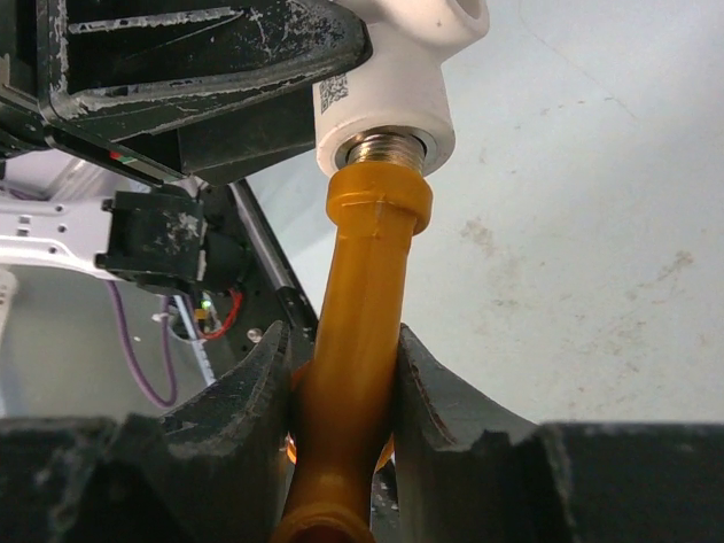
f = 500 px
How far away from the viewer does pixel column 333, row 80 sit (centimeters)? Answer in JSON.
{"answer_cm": 12.8}
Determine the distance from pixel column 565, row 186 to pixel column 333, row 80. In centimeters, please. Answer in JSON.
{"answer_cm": 31.3}
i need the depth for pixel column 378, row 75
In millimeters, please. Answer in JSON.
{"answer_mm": 124}
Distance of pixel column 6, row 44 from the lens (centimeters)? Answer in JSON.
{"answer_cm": 13.1}
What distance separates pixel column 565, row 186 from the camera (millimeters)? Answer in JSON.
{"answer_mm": 393}
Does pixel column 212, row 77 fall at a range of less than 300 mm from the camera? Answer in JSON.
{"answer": true}
